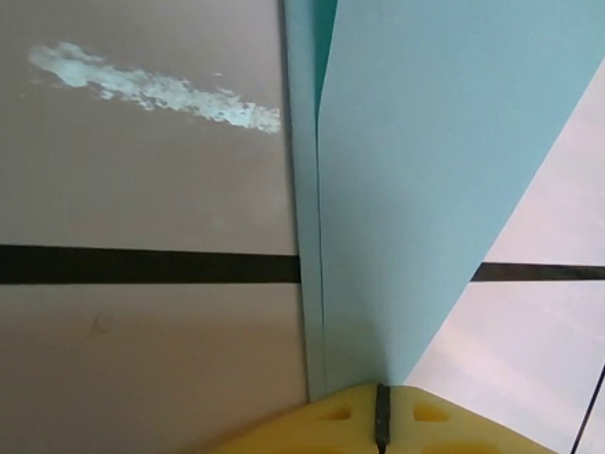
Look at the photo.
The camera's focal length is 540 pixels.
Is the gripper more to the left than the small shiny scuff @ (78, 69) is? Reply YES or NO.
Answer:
NO
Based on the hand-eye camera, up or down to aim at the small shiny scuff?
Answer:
up
